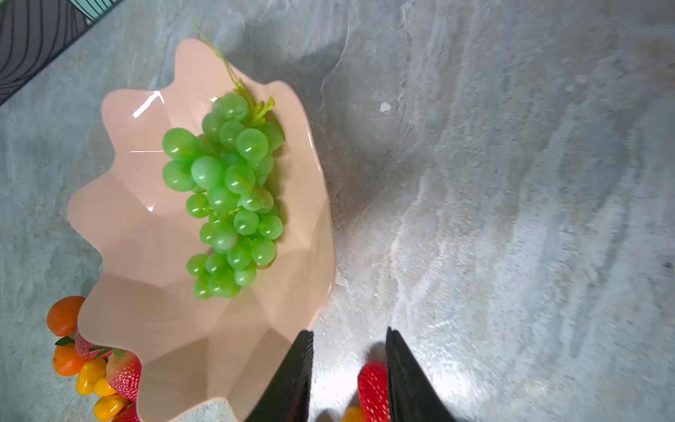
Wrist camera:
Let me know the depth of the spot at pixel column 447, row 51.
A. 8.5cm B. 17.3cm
B. 17.3cm
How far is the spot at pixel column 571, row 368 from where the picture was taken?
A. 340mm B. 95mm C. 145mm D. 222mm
C. 145mm
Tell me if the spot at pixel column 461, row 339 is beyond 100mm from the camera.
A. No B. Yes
B. Yes
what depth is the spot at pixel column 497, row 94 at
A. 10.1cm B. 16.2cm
B. 16.2cm
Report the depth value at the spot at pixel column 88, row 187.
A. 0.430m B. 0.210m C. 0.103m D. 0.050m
B. 0.210m
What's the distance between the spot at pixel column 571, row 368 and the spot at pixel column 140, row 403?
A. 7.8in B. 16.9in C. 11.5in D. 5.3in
C. 11.5in
